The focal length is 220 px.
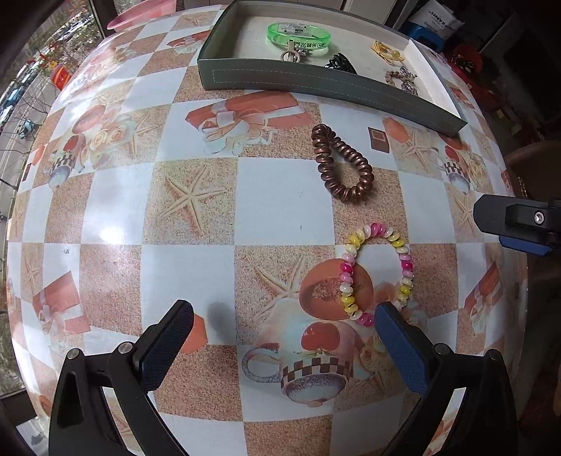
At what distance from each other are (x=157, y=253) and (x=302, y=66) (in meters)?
0.178

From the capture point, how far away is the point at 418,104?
0.152 meters

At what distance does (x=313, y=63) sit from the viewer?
6.82 inches

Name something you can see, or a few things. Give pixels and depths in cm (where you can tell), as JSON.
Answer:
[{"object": "grey tray", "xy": [315, 82], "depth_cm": 15.0}, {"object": "brown spiral hair tie", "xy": [342, 162]}, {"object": "green bangle", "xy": [298, 33]}, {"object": "black clip", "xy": [338, 63], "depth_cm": 15.8}]

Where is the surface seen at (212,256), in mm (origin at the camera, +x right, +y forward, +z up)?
(-45, 132, -11)

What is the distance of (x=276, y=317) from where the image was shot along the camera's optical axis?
0.429 feet

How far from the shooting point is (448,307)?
149 millimetres

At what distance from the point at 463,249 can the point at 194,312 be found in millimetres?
243

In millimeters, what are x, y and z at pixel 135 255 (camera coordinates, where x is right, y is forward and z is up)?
(-102, 125, -11)

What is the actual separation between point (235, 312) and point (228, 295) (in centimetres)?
1.2

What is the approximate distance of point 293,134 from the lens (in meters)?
0.156

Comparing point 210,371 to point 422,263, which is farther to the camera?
point 422,263

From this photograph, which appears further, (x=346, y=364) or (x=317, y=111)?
(x=317, y=111)

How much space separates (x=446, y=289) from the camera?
0.496 feet

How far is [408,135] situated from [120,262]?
28.0 cm

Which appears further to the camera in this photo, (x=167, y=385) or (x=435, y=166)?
(x=435, y=166)

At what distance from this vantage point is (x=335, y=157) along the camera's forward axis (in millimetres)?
156

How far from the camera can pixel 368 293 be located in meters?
0.141
